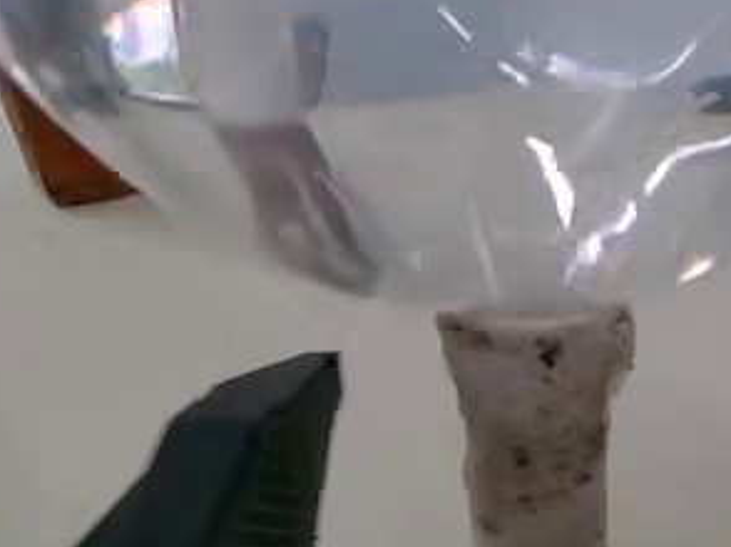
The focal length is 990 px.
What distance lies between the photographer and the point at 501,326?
0.288 feet

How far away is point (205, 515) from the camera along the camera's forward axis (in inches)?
2.70

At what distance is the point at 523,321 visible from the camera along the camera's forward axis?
86 mm

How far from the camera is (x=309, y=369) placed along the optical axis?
9.3cm

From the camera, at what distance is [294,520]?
0.275 ft

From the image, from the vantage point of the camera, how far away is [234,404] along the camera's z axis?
0.084 meters

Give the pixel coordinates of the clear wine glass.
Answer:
(535,518)

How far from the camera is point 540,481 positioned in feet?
0.315

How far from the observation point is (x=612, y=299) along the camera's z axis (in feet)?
0.279
